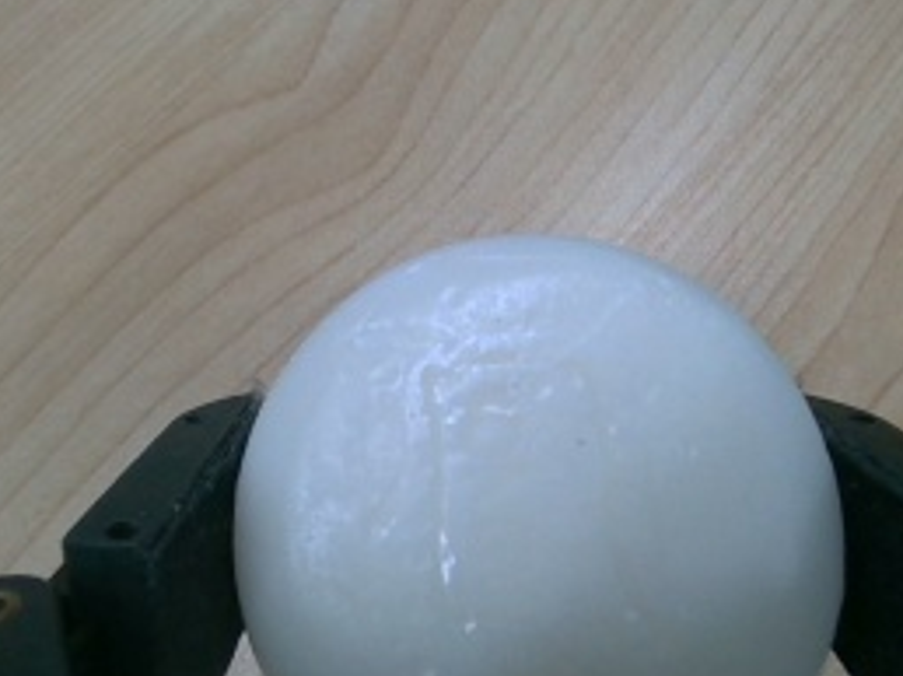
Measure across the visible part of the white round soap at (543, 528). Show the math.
True size ~ 6.2 cm
Opposite edges: (236, 528), (838, 528)
Size in pixels = 838 - 236 = 602 px
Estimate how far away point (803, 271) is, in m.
0.135
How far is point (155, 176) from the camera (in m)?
0.152
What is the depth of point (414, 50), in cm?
15.3
